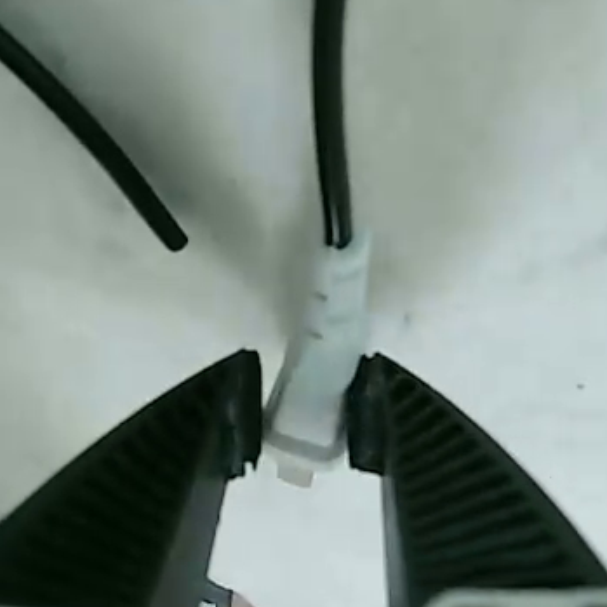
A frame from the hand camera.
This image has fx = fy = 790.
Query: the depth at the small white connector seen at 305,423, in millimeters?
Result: 125
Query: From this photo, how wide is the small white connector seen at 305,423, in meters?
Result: 0.011
